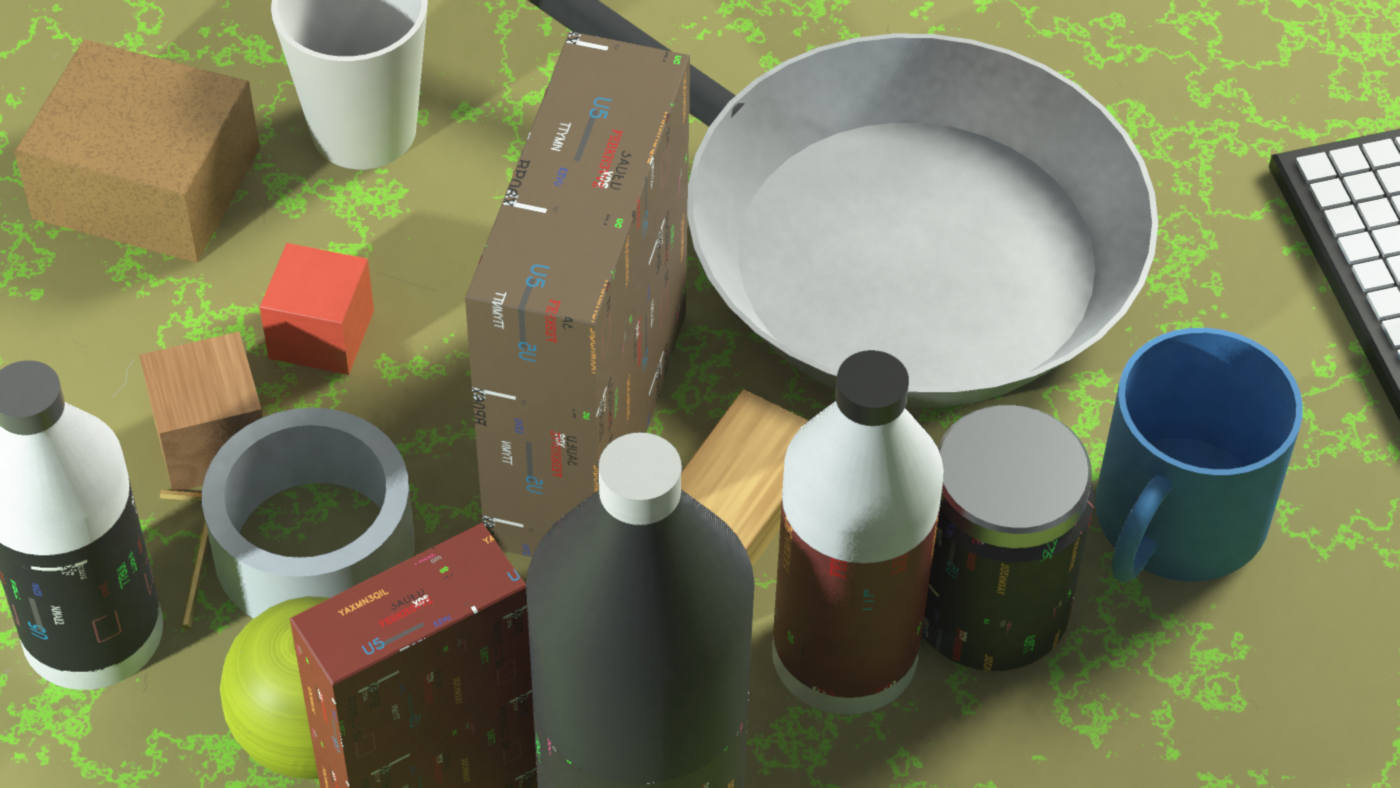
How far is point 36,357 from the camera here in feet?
4.85

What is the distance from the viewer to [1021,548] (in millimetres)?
1295

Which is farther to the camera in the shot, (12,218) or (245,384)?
(12,218)

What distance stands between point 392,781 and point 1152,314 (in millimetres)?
490

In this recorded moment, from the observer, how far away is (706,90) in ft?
5.02

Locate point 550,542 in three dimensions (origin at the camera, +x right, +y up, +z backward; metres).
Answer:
(-0.057, -0.057, -1.118)

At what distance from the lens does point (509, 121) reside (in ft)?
5.18

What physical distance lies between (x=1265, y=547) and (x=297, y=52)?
0.54m

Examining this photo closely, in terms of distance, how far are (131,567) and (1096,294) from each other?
1.682 feet

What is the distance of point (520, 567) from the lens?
1.41 metres

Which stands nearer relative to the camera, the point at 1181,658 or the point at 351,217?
the point at 1181,658

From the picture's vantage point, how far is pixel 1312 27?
1631 mm

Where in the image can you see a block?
(317,308)

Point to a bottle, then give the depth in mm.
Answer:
(856, 543), 1247 mm

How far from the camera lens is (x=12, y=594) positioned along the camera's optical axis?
4.309 feet

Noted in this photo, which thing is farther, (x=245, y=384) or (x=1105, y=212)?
(x=1105, y=212)

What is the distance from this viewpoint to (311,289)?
1.45 m

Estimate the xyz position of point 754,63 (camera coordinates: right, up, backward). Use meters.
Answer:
(0.030, 0.182, -1.608)

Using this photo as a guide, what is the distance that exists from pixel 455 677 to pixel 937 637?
260mm
